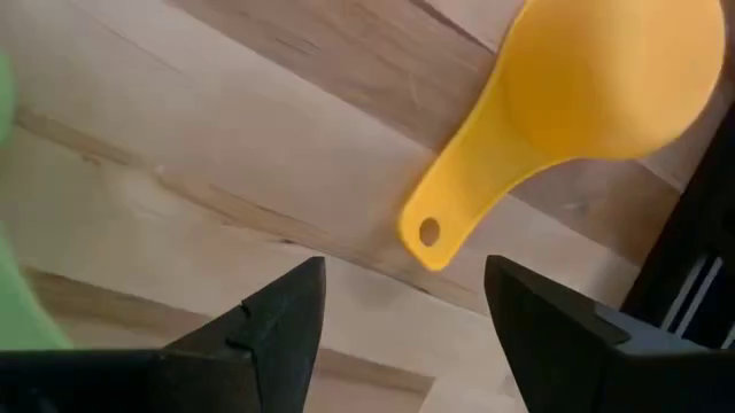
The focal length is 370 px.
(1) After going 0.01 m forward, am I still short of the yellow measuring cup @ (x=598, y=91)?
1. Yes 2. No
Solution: 1
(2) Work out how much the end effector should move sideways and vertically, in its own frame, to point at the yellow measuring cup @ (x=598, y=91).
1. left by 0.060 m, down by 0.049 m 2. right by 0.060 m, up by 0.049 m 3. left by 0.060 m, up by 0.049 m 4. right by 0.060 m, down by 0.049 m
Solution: 2
